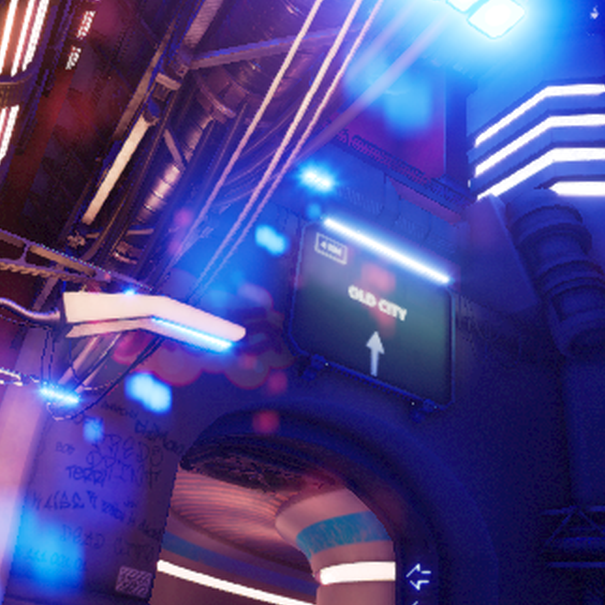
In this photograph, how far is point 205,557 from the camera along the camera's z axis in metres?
53.6

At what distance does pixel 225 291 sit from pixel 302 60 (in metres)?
13.3

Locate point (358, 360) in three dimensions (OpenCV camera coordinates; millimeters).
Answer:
(1867, 2106, 22309)

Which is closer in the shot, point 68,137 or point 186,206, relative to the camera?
point 186,206

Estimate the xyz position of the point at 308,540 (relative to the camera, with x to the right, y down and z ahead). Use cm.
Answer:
(8, 1444, 3674)

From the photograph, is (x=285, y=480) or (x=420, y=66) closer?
(x=285, y=480)

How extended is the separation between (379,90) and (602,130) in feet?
116

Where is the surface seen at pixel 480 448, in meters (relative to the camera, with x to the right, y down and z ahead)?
(6.87, 5.83, 25.19)

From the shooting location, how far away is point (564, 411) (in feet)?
95.5

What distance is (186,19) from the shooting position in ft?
27.4

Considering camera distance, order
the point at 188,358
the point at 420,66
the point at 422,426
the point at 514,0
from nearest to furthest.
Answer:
the point at 514,0, the point at 188,358, the point at 422,426, the point at 420,66

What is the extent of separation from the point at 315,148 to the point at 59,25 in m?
12.9

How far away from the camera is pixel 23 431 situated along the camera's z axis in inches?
543

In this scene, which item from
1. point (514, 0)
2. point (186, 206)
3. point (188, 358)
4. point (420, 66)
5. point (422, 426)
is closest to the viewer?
point (514, 0)

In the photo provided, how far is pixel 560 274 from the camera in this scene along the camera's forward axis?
90.5ft

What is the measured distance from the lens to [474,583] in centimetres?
2387

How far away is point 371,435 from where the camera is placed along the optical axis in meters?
24.1

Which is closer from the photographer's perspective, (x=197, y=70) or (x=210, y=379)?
(x=197, y=70)

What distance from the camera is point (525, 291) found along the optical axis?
1108 inches

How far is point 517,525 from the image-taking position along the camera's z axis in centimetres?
2480

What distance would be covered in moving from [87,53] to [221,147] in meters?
6.81

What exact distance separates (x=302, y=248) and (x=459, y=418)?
31.1ft

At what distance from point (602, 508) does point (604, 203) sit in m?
16.9
